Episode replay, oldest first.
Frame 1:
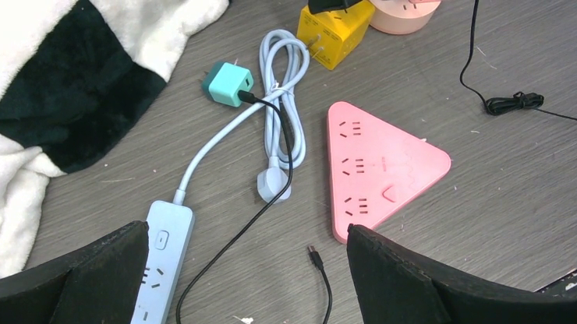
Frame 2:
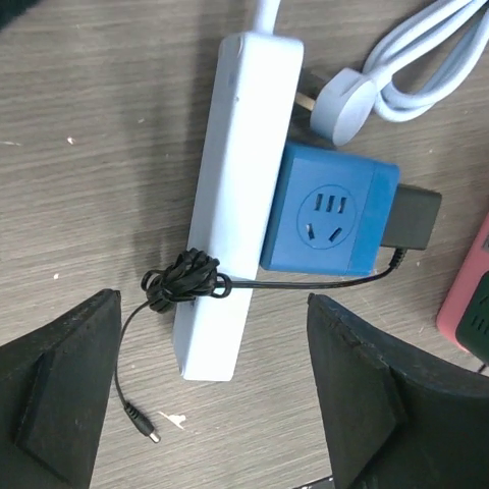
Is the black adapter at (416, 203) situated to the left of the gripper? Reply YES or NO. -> NO.
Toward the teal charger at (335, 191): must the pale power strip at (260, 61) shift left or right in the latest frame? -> right
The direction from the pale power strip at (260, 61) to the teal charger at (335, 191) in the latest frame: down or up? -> down
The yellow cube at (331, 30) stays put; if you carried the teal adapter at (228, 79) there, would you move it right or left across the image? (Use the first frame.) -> right
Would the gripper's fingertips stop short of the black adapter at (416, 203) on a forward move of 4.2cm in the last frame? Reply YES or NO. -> YES.
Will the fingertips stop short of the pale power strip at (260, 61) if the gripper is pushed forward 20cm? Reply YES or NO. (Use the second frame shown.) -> NO.
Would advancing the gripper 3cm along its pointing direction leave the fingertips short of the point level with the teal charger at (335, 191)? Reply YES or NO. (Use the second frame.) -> YES.
